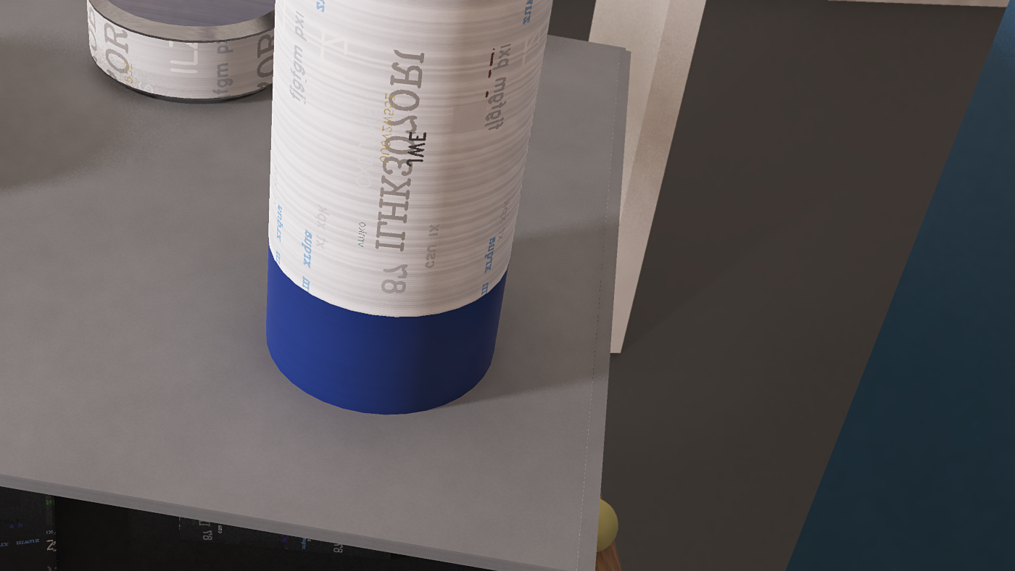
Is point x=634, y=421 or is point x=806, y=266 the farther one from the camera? point x=806, y=266
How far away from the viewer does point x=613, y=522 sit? around 0.980m
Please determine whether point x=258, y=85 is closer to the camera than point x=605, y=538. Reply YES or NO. YES
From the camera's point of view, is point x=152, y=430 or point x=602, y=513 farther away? point x=602, y=513
